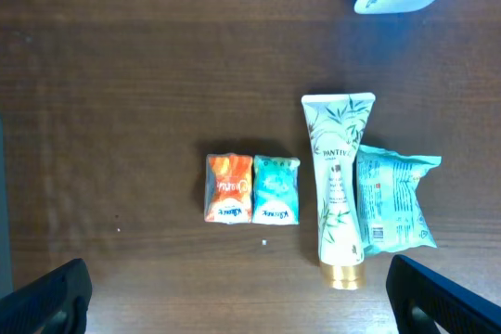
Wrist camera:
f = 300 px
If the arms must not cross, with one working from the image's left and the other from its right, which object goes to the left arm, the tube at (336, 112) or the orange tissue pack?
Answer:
The orange tissue pack
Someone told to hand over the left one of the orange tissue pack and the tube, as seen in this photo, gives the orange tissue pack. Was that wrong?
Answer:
No
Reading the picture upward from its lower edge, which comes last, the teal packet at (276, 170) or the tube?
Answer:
The tube
